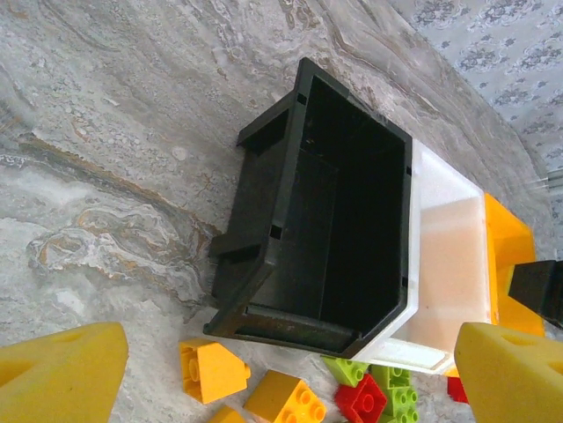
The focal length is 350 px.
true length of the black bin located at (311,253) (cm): 18.2
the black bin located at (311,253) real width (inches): 5.0
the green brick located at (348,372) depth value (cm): 27.7
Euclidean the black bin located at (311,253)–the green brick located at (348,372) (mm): 100
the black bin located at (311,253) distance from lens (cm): 29.7
